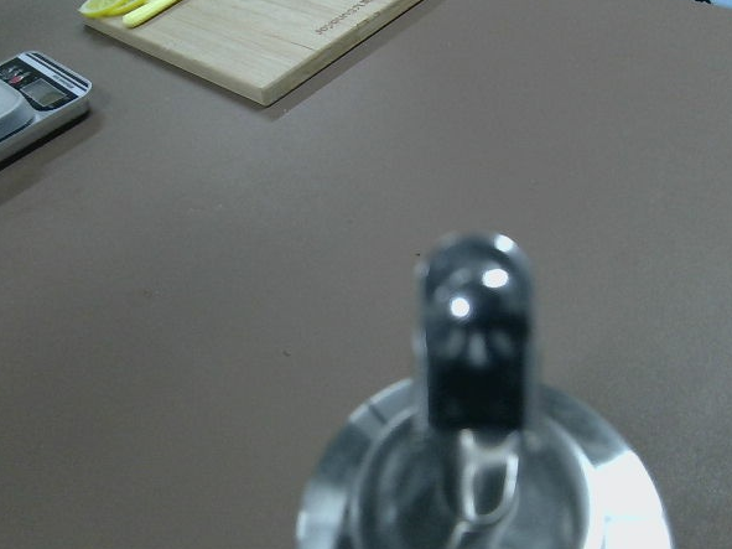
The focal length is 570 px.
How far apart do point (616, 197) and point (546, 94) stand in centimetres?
11.6

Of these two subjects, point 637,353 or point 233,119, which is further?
point 233,119

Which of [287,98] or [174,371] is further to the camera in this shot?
[287,98]

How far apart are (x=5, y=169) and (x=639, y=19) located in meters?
0.53

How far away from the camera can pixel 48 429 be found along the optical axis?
0.30 metres

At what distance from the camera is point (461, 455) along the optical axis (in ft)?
0.52

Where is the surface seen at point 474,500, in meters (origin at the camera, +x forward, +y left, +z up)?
(0.158, -0.030, -0.063)

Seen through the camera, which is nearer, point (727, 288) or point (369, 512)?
point (369, 512)

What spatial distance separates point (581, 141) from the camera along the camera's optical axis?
0.37m

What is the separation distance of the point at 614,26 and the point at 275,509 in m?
0.44

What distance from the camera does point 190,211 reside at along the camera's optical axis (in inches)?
15.58

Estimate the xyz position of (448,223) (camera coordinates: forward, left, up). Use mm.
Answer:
(346, -50, 31)

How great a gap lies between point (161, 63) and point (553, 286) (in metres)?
0.43

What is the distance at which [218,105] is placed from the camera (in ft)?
1.57

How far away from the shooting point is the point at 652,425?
0.25 meters

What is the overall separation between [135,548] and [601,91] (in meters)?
0.40

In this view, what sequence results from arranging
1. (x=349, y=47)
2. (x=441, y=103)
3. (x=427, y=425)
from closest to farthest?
(x=427, y=425) → (x=441, y=103) → (x=349, y=47)

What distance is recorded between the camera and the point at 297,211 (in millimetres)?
377

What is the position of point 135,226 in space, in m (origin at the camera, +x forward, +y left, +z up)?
(0.395, 0.158, 0.033)

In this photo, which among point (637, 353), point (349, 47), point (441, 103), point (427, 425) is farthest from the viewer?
point (349, 47)

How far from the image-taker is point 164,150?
1.472 ft

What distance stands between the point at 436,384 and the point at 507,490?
0.04 meters

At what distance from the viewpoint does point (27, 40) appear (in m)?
0.64
